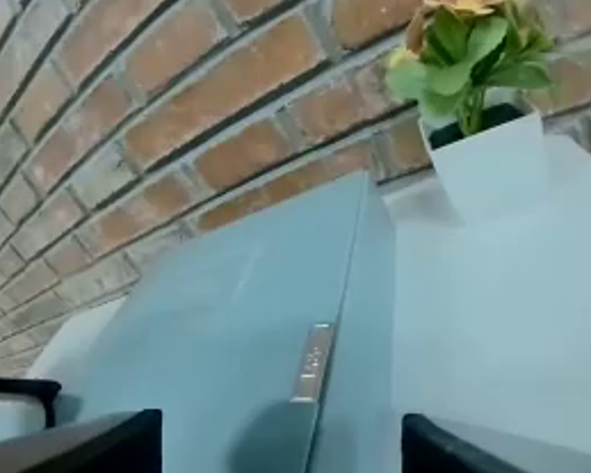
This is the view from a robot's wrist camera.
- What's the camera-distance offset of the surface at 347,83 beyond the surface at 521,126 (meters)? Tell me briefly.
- The surface at 347,83 sits 0.106 m further back.
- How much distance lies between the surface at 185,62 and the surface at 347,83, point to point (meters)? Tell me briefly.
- Approximately 0.146 m.
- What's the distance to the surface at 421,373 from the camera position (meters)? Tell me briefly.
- I'd estimate 0.172 m.
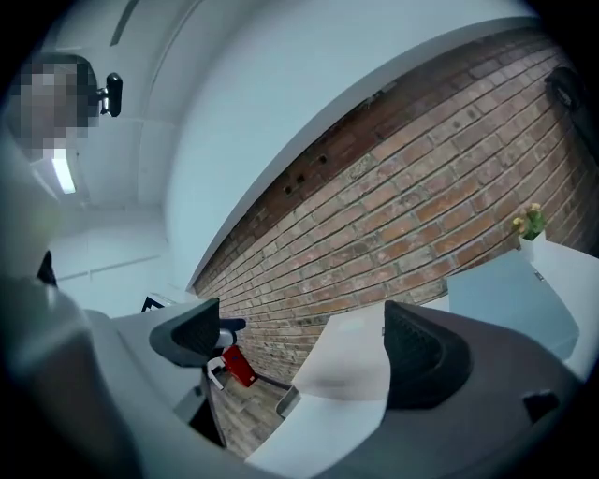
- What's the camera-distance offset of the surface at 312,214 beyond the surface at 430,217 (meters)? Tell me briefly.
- The surface at 312,214 sits 0.224 m further back.
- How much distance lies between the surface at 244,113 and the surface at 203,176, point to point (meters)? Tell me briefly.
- Approximately 0.487 m.
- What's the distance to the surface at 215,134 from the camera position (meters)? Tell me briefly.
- I'd estimate 0.641 m.
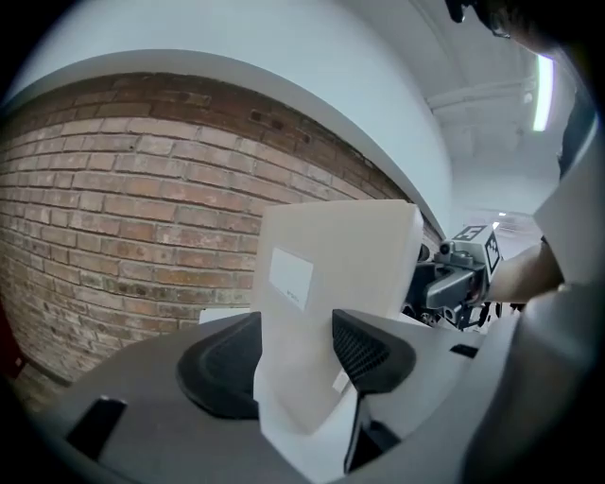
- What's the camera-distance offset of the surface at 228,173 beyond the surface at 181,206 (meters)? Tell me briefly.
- The surface at 228,173 sits 0.048 m further back.
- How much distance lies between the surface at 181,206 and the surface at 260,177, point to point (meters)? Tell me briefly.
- Approximately 0.244 m.
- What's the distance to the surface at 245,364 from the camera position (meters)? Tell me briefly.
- I'd estimate 0.066 m.
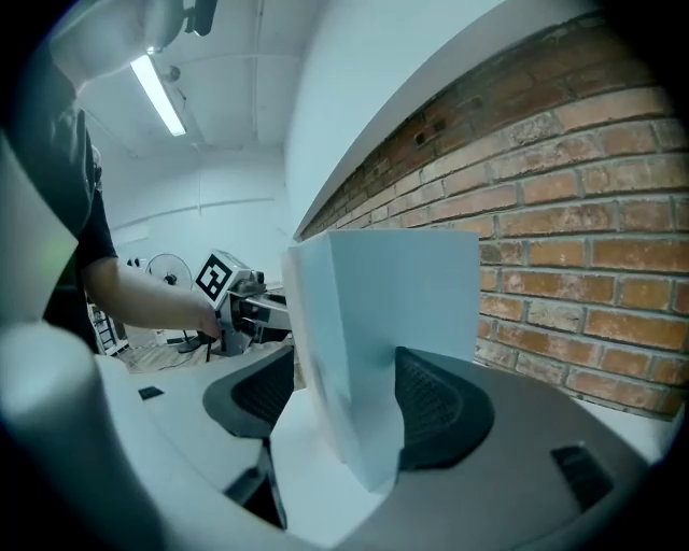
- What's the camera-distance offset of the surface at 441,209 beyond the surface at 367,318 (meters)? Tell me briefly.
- The surface at 441,209 sits 0.300 m further back.
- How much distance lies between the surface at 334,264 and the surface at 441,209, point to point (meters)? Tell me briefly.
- Approximately 0.438 m.
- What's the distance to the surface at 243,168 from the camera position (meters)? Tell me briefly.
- I'd estimate 2.144 m.
